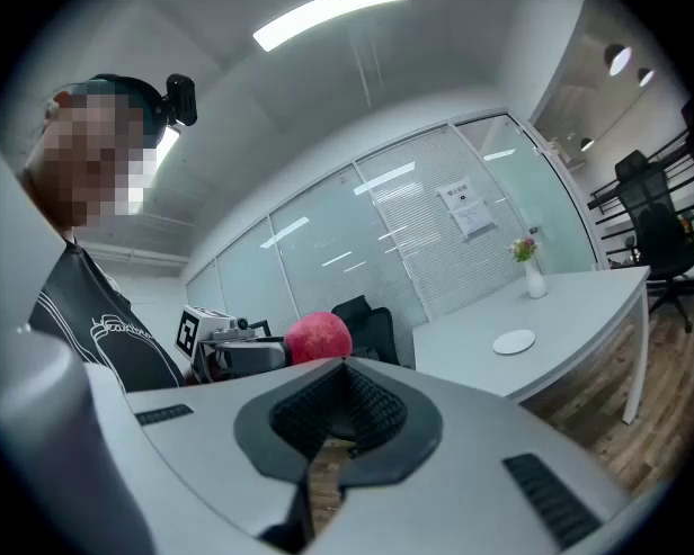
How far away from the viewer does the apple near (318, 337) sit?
0.17 m
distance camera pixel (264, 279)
1.79 m
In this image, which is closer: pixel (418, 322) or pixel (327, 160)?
pixel (418, 322)
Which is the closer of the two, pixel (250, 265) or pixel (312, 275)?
pixel (312, 275)
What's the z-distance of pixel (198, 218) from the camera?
2.36 m
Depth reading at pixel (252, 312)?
1.82 m
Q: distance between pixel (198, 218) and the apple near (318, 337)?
3.55 m
